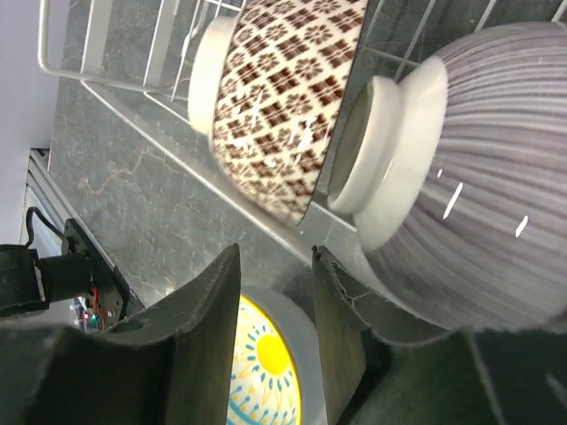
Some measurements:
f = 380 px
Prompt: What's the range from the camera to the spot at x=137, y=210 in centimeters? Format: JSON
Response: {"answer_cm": 45.6}

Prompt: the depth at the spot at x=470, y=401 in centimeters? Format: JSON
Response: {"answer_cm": 3.6}

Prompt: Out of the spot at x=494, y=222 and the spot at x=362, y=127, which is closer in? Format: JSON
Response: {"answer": "spot at x=494, y=222"}

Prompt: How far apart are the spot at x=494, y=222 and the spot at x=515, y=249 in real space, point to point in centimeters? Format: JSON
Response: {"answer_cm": 0.8}

